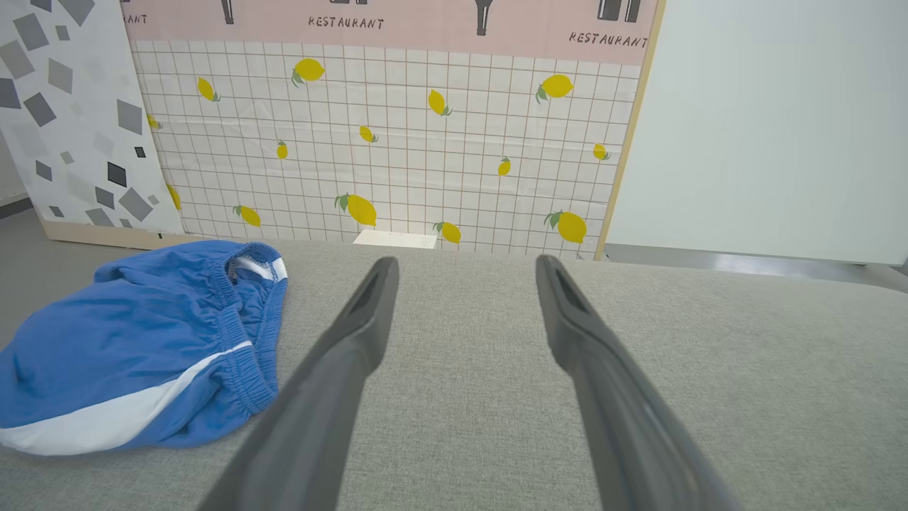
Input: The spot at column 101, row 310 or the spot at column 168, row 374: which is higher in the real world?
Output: The spot at column 101, row 310.
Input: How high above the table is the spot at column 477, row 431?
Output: About 0.000 m.
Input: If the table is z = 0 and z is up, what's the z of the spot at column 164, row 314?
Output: About 0.034 m.
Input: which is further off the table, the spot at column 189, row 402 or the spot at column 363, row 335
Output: The spot at column 363, row 335.
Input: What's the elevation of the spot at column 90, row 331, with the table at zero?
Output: About 0.050 m.
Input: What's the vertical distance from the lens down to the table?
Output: About 0.213 m.
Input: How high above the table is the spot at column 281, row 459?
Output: About 0.156 m.
